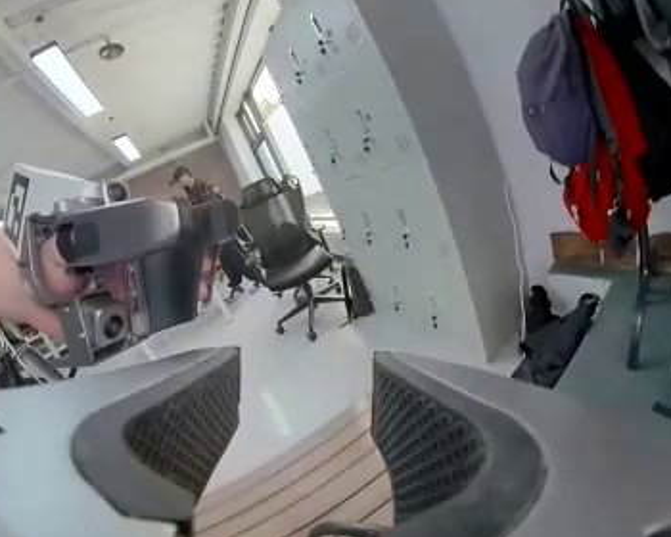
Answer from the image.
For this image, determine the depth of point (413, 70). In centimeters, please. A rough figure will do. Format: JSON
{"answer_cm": 88}
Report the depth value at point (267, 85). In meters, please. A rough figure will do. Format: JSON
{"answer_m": 3.12}
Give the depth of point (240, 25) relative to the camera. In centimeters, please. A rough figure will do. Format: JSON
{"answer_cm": 210}
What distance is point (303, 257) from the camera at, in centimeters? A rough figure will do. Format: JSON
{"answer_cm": 223}
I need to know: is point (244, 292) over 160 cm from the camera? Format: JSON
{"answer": true}
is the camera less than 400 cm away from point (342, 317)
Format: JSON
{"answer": true}
